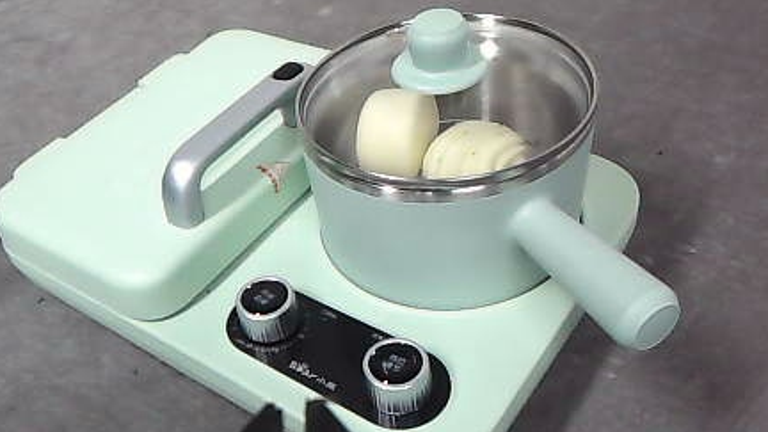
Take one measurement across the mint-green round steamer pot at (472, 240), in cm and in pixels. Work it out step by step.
True size ≈ 14.8 cm
Opposite edges: (329, 255), (588, 161)
Size in pixels = sqrt((588 - 329)^2 + (255 - 161)^2) = 276 px
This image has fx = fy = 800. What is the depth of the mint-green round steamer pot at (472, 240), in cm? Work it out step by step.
Depth = focal length * true size / size in pixels = 800 * 14.8 / 276 = 42.9 cm
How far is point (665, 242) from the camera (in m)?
0.516
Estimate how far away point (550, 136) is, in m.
0.442
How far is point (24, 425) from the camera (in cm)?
49.4
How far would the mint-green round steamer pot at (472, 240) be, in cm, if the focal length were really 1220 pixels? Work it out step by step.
Depth = focal length * true size / size in pixels = 1220 * 14.8 / 276 = 65.4 cm
